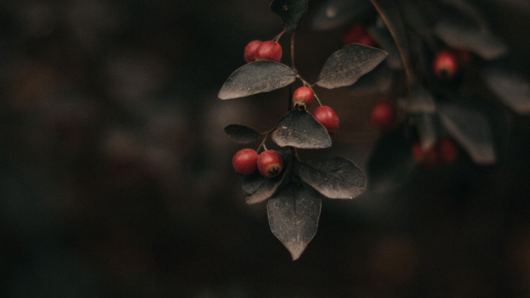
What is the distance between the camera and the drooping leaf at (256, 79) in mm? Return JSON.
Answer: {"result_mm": 189}
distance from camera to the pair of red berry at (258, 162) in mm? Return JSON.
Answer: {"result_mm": 191}
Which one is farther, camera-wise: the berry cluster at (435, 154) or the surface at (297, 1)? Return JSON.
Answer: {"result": "berry cluster at (435, 154)"}
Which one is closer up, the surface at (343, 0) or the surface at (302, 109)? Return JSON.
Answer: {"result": "surface at (302, 109)"}
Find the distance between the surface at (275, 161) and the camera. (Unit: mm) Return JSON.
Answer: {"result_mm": 188}
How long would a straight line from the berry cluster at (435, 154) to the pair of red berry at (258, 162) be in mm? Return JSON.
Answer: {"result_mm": 113}
